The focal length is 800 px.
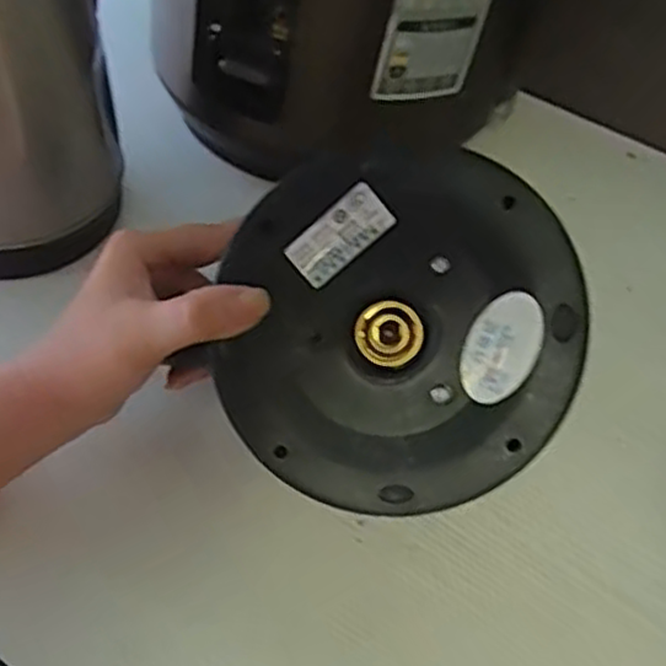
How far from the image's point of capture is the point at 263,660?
39.7 centimetres

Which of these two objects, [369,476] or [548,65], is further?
[548,65]

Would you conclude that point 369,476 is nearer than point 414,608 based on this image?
Yes

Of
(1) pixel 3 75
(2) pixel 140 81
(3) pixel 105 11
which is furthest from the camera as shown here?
(2) pixel 140 81

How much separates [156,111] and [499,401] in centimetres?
42.5

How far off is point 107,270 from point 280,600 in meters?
0.192

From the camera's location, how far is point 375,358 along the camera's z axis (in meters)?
0.319

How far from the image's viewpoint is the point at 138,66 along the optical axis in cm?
57.0

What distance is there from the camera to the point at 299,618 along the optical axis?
1.317 feet

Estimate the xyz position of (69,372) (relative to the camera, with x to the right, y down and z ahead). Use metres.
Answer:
(-0.113, 0.017, 0.330)

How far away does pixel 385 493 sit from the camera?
312 mm

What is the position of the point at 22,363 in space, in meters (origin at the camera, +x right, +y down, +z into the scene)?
(-0.134, 0.013, 0.330)

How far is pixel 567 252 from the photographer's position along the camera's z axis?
310mm

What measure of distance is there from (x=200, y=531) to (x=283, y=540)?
1.71 inches

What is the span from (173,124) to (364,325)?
16.18 inches

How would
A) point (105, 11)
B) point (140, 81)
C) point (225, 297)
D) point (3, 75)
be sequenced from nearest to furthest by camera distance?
point (225, 297) → point (3, 75) → point (105, 11) → point (140, 81)

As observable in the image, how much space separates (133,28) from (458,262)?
33.5 cm

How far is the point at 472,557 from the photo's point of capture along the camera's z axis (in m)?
0.411

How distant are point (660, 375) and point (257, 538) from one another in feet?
0.926

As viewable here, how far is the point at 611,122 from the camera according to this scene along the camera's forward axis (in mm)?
663

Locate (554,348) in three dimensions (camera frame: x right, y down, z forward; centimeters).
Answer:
(7.9, 0.7, 30.5)

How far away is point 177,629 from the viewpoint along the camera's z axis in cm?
39.7

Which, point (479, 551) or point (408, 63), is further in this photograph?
point (408, 63)
